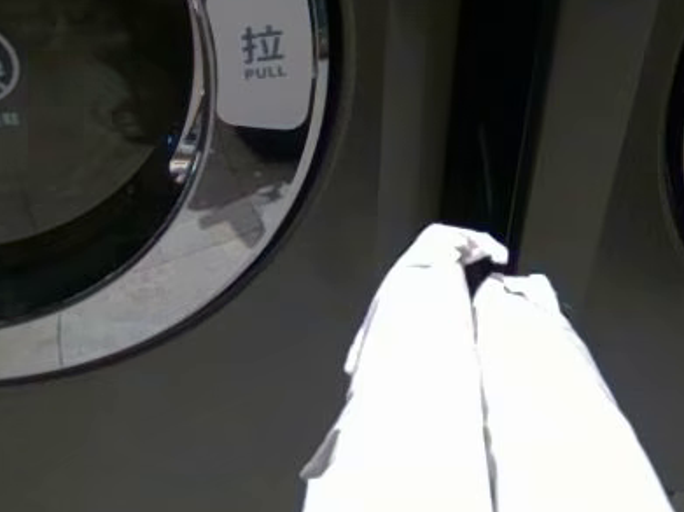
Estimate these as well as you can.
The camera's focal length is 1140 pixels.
> Point (146, 156): less than 2000 mm from camera?
yes
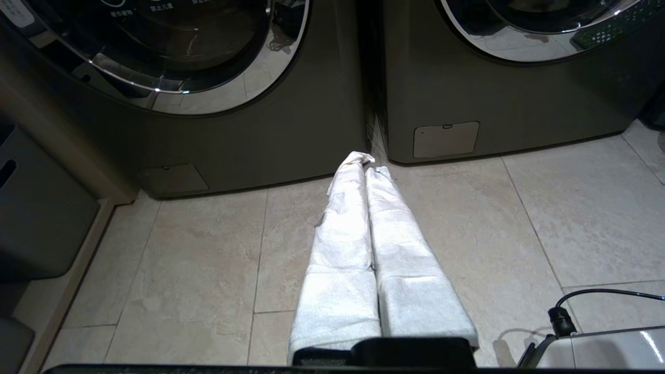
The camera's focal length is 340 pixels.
> Point (37, 118): less than 1200 mm from camera?
yes
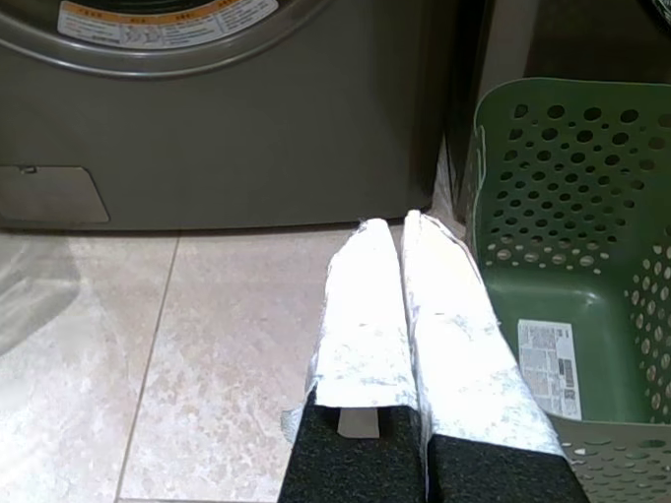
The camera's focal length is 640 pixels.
> Point (43, 313): less than 400 mm from camera?
no
